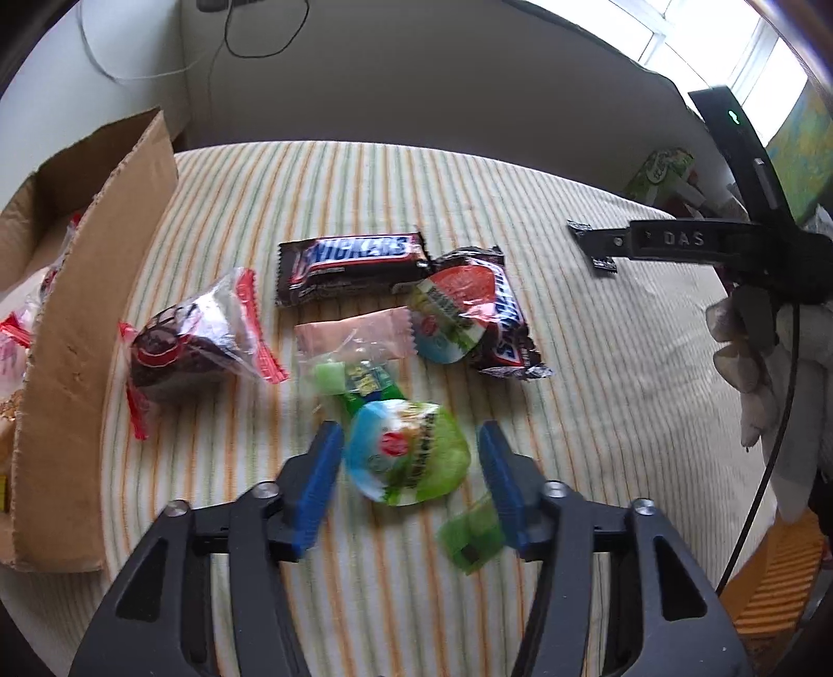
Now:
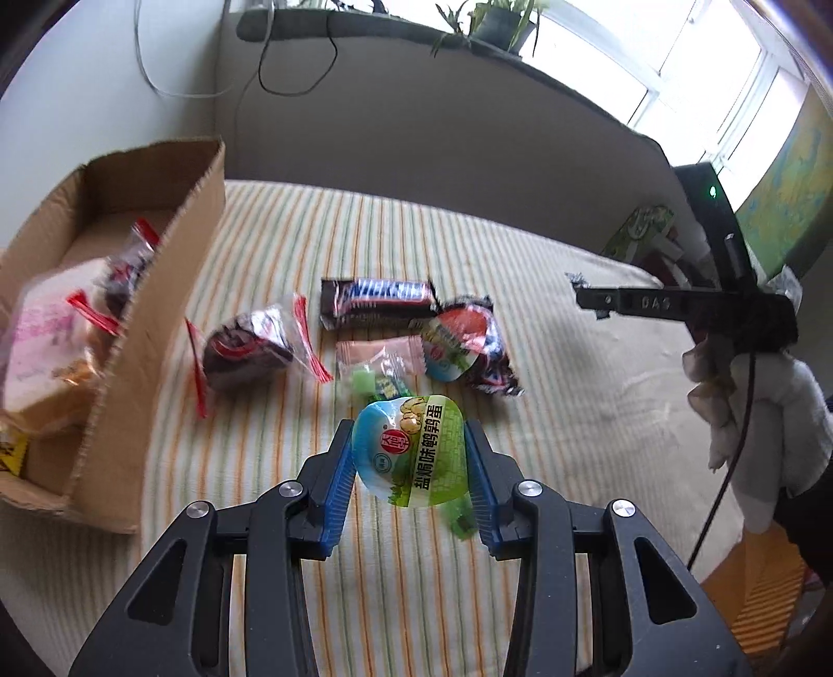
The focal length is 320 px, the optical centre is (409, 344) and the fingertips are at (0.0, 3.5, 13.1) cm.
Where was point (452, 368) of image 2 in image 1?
[450, 347]
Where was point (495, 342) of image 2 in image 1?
[509, 307]
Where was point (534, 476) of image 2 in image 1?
[561, 476]
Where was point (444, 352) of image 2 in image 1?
[439, 325]
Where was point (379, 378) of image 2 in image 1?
[352, 369]
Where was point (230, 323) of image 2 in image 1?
[152, 321]
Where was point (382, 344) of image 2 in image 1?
[355, 322]
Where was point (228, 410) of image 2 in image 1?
[174, 426]
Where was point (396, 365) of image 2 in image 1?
[372, 351]
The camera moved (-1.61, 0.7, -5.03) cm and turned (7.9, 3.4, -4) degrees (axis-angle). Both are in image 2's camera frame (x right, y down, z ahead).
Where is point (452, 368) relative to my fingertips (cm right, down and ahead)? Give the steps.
Match in image 1: (450, 347)
Lens distortion: small
Corrected for the turn = (450, 347) rotated by (-7.9, -3.4, 4) degrees = (429, 394)
Shift in y = 394 − 368 = 26 px
Pixels from centre = 394 − 344 = 50 px
Depth = (focal length × move down − pixels from centre × move ahead) ÷ shift = (320 × 0.7 − 50 × (-5.03)) ÷ 26 = (224 − (-251.5)) ÷ 26 = 475.5 ÷ 26 = 18.3 cm
Right of the camera = (x − centre x) × depth ÷ focal length = (452 − 409) × 18.3 ÷ 320 = 2.5 cm
Down from the camera = (y − centre y) × depth ÷ focal length = (368 − 344) × 18.3 ÷ 320 = 1.4 cm
Offset = (right, down, depth) − fingertips = (2.5, 1.4, 18.3) − (0.0, 3.5, 13.1) = (2.5, -2.1, 5.2) cm
Between the fingers? no
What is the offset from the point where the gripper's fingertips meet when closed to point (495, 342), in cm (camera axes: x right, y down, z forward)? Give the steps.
Match in image 1: (509, 307)
Lens distortion: too large to triangulate
Depth by eye ≈ 19.4 cm
Right of the camera = (x − centre x) × depth ÷ focal length = (495 − 409) × 19.4 ÷ 320 = 5.2 cm
Down from the camera = (y − centre y) × depth ÷ focal length = (342 − 344) × 19.4 ÷ 320 = -0.1 cm
Offset = (right, down, depth) − fingertips = (5.2, -0.1, 19.4) − (0.0, 3.5, 13.1) = (5.2, -3.6, 6.3) cm
Between the fingers? no
